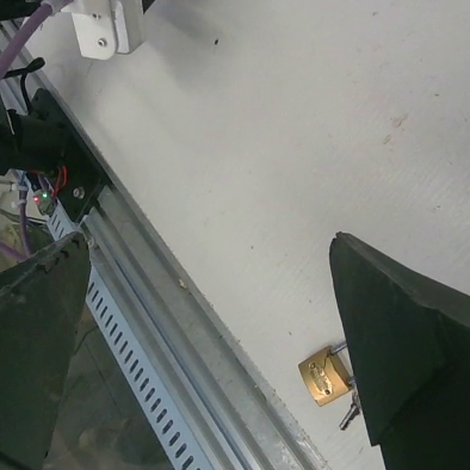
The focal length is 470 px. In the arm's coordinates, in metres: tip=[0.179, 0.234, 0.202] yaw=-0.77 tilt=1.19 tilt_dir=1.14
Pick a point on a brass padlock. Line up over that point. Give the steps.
Brass padlock: pixel (326, 375)
Going straight down, the gripper lands at: (404, 257)
Gap right in the picture ≈ -0.051 m
Gap up in the picture ≈ -0.076 m
Picture right, in the arm's axes = (cos(yaw), sin(yaw)) = (cos(-0.77), sin(-0.77)) = (0.718, -0.696)
Picture up, in the arm's axes = (-sin(yaw), cos(yaw)) = (0.696, 0.718)
Move = gap right × picture right + gap up × picture up = -0.051 × (0.718, -0.696) + (-0.076) × (0.696, 0.718) = (-0.090, -0.019) m
Target = tip + move = (0.179, 0.234) + (-0.090, -0.019) = (0.089, 0.215) m
Length of the move = √((-0.090)² + (-0.019)²) = 0.092 m
Lined up already (within 0.02 m)? 0.092 ≥ 0.02, so no
